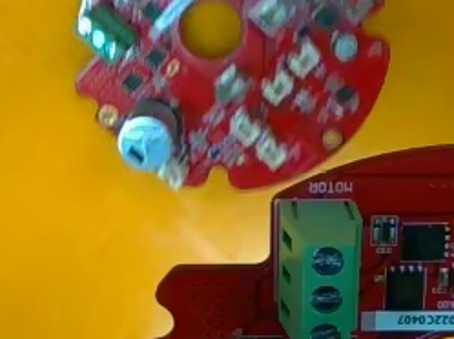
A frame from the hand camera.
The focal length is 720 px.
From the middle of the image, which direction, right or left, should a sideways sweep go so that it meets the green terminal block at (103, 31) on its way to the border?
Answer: left
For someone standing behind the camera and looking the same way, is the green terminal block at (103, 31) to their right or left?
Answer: left
